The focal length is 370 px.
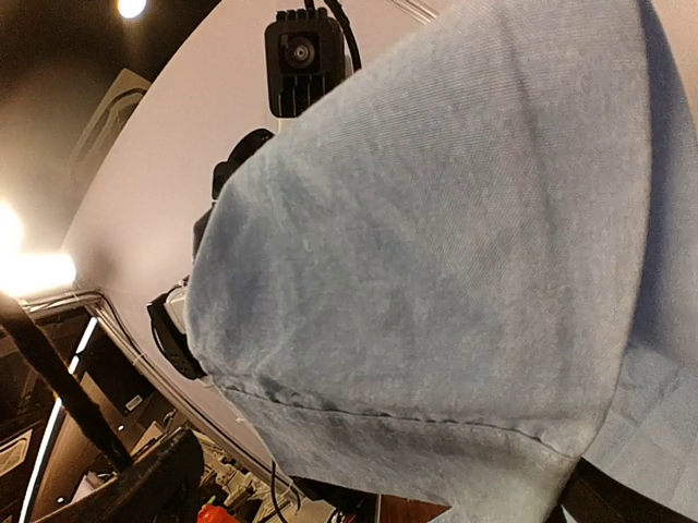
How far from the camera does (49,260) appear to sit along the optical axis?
0.682 m

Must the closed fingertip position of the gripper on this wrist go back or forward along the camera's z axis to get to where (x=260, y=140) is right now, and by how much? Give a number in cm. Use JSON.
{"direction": "forward", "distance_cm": 16.5}

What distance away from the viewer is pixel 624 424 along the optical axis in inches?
9.23

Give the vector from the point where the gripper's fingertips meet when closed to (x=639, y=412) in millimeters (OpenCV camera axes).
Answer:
(237, 73, 134)

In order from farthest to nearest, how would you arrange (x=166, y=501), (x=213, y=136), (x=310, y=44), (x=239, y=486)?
1. (x=239, y=486)
2. (x=213, y=136)
3. (x=310, y=44)
4. (x=166, y=501)

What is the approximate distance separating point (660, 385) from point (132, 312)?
966mm

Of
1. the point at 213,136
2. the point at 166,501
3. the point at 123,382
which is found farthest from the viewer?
the point at 123,382

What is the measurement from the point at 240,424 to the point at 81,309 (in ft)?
1.582

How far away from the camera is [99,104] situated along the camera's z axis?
1.780 metres

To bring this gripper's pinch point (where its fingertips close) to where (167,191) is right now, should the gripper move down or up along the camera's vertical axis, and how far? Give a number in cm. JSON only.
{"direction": "up", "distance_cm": 20.6}

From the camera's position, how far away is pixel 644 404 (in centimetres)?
22.7

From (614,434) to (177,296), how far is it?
0.473 m

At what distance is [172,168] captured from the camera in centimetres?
73.7

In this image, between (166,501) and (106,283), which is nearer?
(166,501)

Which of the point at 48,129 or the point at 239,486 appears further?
the point at 48,129

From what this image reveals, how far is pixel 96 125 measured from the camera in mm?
1809

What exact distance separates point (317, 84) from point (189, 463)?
161 millimetres

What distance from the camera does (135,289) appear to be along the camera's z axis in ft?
2.529

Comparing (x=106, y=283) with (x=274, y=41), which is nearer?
(x=274, y=41)

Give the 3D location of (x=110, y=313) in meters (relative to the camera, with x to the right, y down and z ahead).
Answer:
(-0.607, 0.134, 0.778)

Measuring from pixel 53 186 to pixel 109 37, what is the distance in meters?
0.978

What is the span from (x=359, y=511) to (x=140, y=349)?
0.630 metres

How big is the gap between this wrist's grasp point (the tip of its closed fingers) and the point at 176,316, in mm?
380

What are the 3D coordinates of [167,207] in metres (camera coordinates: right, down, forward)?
(-0.415, -0.115, 0.745)

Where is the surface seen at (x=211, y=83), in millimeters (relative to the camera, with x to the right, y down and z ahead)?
(-317, -389, 713)

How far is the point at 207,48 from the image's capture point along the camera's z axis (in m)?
0.706

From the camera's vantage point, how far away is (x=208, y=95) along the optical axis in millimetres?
716
